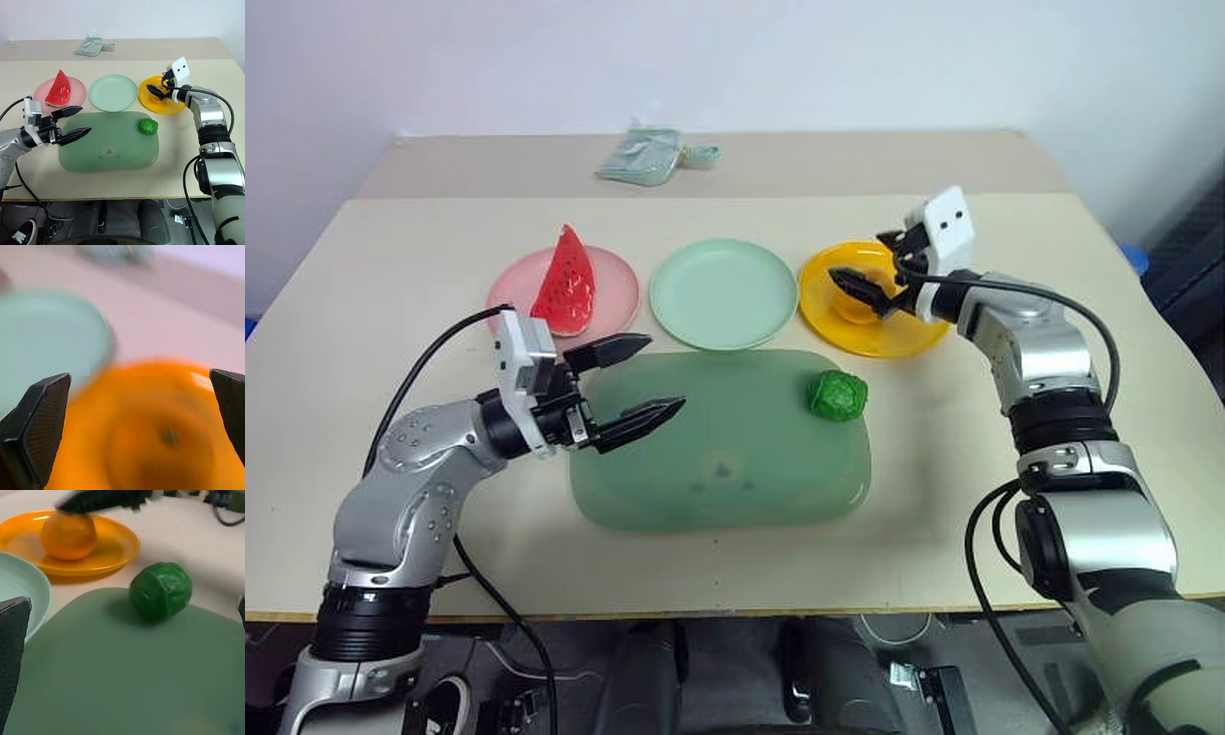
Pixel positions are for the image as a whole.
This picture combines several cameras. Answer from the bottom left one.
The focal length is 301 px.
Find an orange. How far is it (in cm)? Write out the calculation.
Location: (69, 535)
Endpoints: (40, 533), (95, 539)
Size in the image = √((95 − 40)² + (539 − 533)²) = 55 px
Physical size ≈ 6.9 cm
Depth = focal length × physical size / size in the image = 301 × 6.9 / 55 = 37.8 cm
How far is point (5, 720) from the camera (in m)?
0.077
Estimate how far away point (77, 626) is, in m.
0.281
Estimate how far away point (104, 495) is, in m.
0.331
